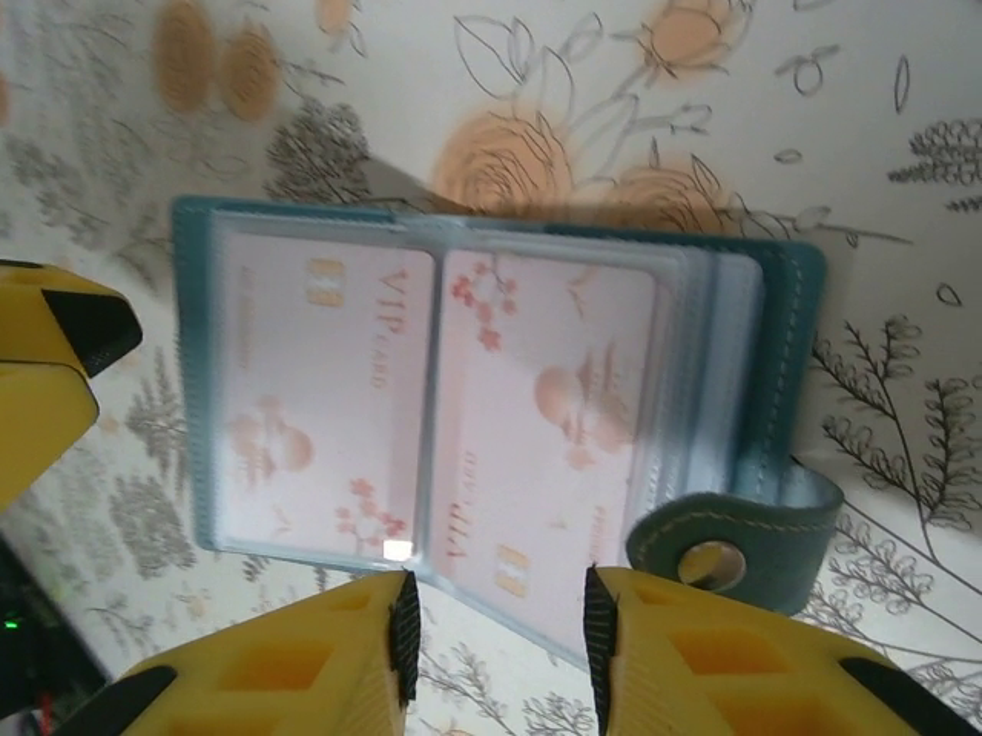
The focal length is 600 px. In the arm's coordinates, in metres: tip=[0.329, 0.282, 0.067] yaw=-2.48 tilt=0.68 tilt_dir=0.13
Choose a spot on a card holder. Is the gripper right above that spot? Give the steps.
Card holder: at (642, 397)
Where the gripper would land: (610, 516)
Gap right in the picture ≈ 0.007 m
Gap up in the picture ≈ 0.026 m
Picture right, in the arm's axes = (cos(yaw), sin(yaw)) = (cos(-2.48), sin(-2.48)) = (-0.789, -0.614)
Picture up, in the arm's axes = (-sin(yaw), cos(yaw)) = (0.614, -0.789)
Move = gap right × picture right + gap up × picture up = 0.007 × (-0.789, -0.614) + 0.026 × (0.614, -0.789) = (0.010, -0.025) m
Target = tip + move = (0.329, 0.282) + (0.010, -0.025) = (0.339, 0.257) m
Length of the move = √(0.010² + (-0.025)²) = 0.027 m
Lined up (within 0.02 m)? 0.027 ≥ 0.02, so no
